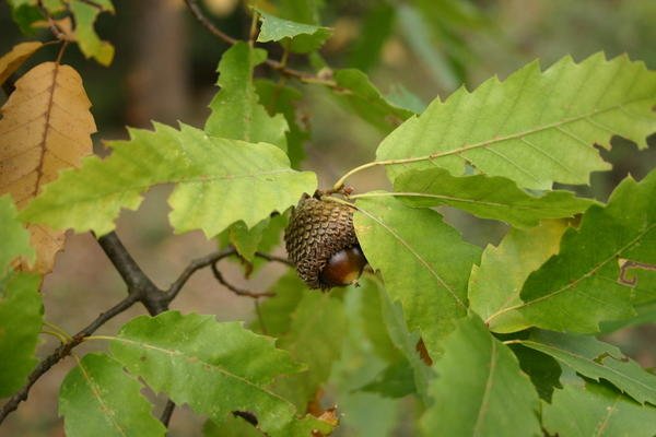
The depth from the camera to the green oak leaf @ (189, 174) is 270 mm.
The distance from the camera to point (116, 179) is 262 mm.
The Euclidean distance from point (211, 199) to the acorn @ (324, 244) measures 43 mm.
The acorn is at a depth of 300 mm.
